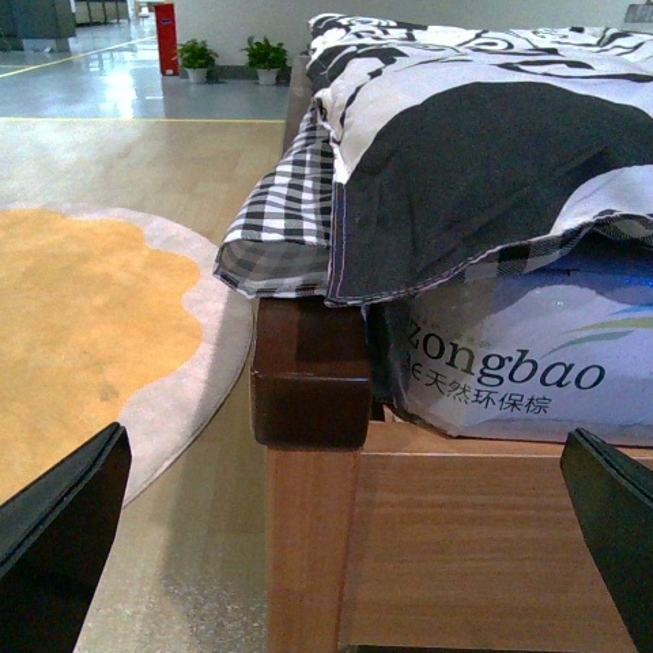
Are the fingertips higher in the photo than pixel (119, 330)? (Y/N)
N.
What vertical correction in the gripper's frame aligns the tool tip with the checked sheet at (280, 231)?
Down by 2.3 centimeters.
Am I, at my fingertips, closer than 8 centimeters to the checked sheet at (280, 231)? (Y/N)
N.
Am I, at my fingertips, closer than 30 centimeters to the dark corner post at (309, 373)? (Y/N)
Y.
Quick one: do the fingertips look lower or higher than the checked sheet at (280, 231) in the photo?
Lower.
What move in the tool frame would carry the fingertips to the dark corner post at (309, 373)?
Left by 0.3 centimeters, down by 5.4 centimeters, forward by 10.5 centimeters.
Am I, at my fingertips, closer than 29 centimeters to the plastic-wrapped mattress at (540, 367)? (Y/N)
Y.
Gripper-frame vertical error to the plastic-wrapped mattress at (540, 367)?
Down by 5.6 centimeters.
